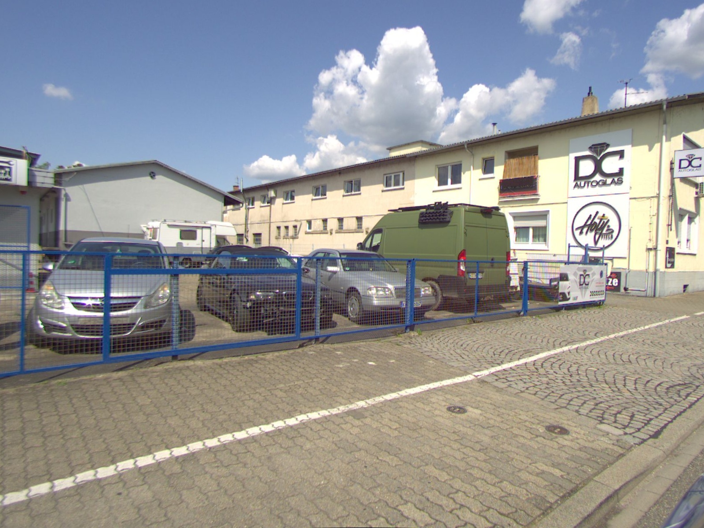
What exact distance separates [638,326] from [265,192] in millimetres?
36198

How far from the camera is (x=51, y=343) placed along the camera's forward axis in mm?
5819

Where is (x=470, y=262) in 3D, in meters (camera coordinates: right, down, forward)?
(2.37, -0.04, 8.70)

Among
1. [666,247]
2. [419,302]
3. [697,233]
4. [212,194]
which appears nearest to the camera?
[419,302]

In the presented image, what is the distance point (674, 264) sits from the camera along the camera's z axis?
16.8 m

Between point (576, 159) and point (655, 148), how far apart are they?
3012mm

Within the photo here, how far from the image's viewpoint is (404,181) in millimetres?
27535

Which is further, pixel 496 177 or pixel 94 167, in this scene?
pixel 94 167

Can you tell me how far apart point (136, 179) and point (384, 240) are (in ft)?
83.7

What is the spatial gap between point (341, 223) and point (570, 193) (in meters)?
16.9

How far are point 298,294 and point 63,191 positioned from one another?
28597 mm

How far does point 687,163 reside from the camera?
15984 mm

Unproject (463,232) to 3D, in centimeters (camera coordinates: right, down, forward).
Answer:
(259, -69, 1006)

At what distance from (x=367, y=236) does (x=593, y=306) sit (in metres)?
6.80

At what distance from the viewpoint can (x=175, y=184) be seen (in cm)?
3289

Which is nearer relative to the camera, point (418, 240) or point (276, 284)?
point (276, 284)

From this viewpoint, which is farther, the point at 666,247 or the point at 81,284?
the point at 666,247

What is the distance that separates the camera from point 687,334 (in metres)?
8.42

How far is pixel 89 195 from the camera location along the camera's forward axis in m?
29.5

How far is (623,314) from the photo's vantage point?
10871 millimetres

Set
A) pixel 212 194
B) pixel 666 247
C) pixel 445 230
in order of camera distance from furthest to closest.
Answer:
pixel 212 194 > pixel 666 247 > pixel 445 230

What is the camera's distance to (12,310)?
4.16 meters

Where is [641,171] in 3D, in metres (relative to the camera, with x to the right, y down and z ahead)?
(11.51, -3.52, 17.00)
